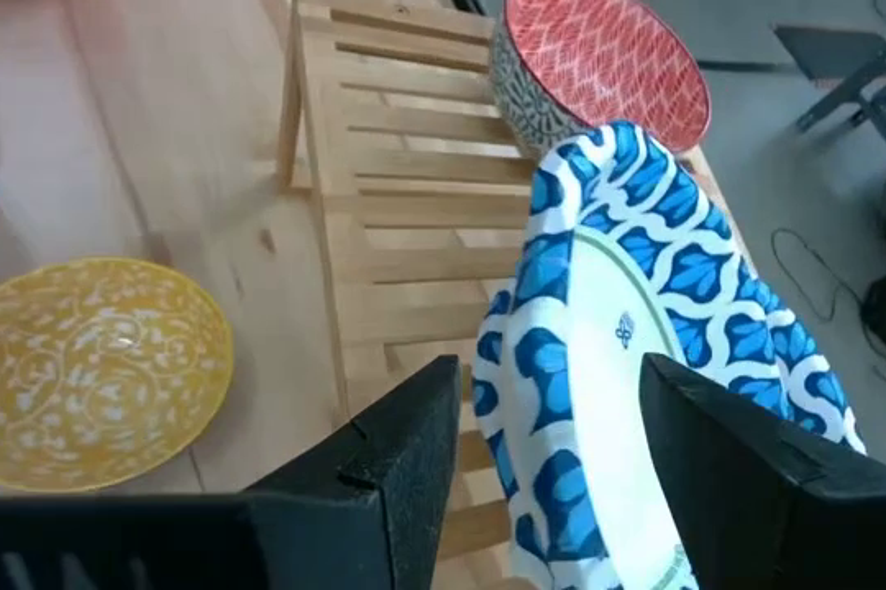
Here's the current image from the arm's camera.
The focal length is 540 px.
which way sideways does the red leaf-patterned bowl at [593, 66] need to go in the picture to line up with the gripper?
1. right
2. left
2
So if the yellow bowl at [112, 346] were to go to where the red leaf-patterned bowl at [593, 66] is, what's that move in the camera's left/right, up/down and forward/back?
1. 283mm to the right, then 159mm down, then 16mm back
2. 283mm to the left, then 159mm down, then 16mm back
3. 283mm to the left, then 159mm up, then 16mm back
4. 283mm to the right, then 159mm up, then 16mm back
4
